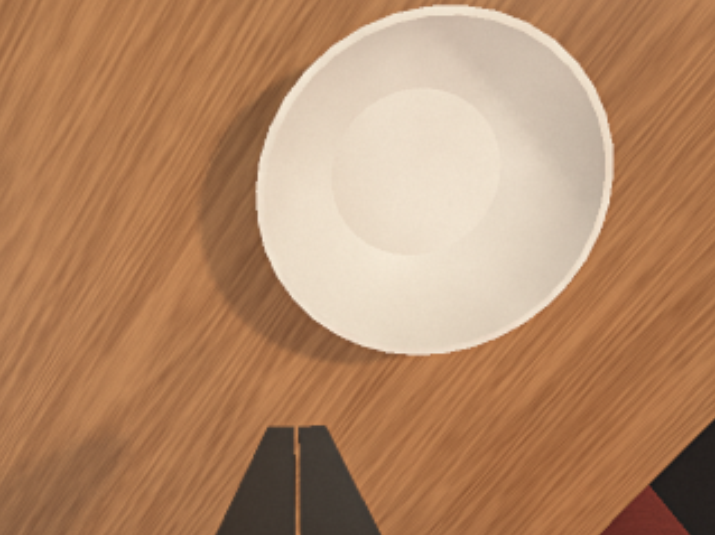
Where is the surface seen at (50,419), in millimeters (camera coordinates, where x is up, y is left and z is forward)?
(-71, 144, 283)

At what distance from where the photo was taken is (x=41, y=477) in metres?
0.295

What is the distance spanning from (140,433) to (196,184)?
0.127 metres

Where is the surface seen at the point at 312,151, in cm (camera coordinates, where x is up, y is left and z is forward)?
(4.6, 1.8, 24.0)

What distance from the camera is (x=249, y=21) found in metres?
0.229

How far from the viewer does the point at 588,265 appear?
29.2 centimetres

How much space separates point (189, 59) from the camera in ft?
0.758

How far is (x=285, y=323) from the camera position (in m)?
0.281

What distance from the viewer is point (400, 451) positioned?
1.044 feet

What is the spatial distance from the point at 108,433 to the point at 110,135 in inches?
5.64

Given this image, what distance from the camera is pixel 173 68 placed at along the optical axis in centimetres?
23.1

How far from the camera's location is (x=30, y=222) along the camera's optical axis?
246 mm
